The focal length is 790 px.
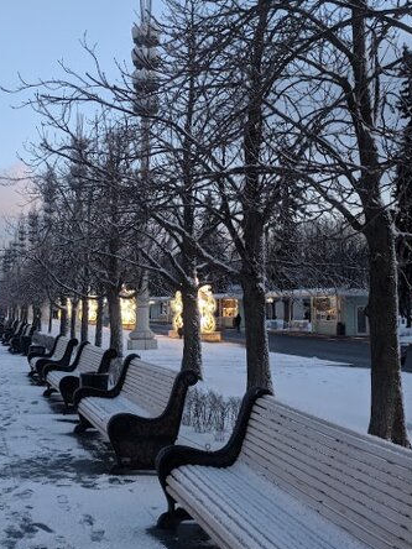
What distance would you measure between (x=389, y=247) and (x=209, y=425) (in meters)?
3.54

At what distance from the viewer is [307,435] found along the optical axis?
4856 mm

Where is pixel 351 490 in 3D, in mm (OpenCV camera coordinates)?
(736, 1088, 4159)

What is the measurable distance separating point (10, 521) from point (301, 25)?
406 cm

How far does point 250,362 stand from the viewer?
1053 centimetres

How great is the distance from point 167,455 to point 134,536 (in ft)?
1.91

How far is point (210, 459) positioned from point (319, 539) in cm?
189

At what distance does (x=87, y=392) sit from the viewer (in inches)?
400

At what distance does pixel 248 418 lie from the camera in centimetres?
595

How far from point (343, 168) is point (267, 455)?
2184 mm

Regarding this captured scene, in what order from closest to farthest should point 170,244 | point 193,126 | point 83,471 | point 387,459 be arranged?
point 387,459 < point 83,471 < point 193,126 < point 170,244

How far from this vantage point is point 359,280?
56.6 ft

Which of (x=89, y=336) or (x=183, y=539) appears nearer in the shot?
(x=183, y=539)

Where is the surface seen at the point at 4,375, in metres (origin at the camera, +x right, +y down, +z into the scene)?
(-4.60, 2.29, 18.11)

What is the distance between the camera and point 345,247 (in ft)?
47.3

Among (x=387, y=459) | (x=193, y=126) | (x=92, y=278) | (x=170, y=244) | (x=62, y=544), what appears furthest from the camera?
(x=92, y=278)

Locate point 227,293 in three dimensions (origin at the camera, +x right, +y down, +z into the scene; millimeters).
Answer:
(1661, 1500, 64190)

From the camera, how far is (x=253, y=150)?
28.4 feet

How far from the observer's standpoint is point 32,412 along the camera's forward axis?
11.9 metres

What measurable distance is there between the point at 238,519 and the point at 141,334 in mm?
25176

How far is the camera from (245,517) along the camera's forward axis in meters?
4.47

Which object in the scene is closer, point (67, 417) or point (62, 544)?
point (62, 544)

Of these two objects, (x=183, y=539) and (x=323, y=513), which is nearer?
(x=323, y=513)
